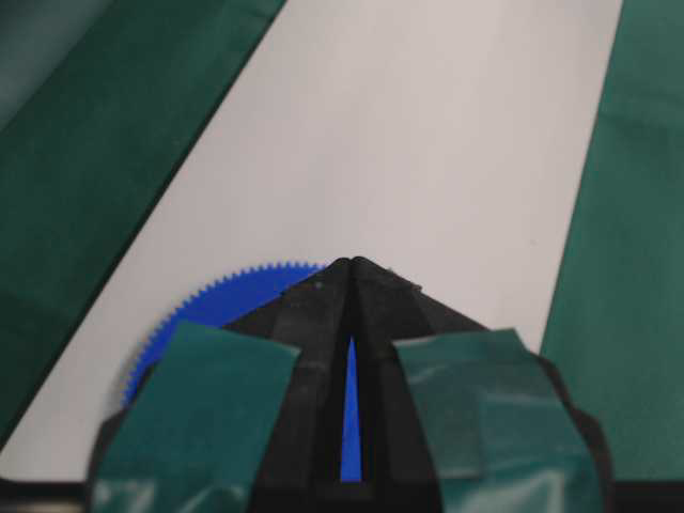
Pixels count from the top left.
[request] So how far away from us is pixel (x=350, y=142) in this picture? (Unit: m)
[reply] Roughly 0.352 m from the viewpoint.
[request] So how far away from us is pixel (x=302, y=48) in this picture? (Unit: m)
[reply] Roughly 0.386 m from the viewpoint.
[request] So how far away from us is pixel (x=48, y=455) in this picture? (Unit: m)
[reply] Roughly 0.270 m from the viewpoint.
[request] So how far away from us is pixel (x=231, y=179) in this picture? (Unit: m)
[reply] Roughly 0.338 m from the viewpoint.
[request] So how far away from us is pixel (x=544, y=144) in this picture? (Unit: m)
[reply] Roughly 0.357 m from the viewpoint.
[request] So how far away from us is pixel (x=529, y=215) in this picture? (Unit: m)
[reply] Roughly 0.336 m from the viewpoint.
